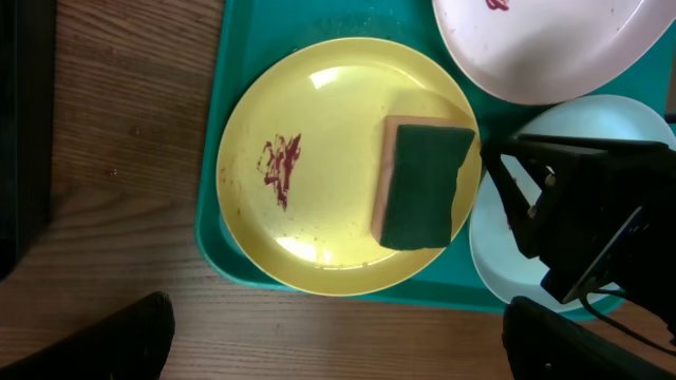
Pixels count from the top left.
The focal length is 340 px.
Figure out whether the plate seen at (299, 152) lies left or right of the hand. left
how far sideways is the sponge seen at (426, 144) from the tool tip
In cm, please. right: 5.8
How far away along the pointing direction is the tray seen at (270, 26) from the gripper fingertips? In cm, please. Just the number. 16.8
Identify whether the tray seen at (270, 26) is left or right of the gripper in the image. left
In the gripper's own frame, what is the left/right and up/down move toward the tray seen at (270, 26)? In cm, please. left: 4.2 / up: 7.0
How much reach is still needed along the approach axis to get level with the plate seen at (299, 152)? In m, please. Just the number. 0.160
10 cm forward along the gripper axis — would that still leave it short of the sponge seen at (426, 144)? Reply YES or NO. YES
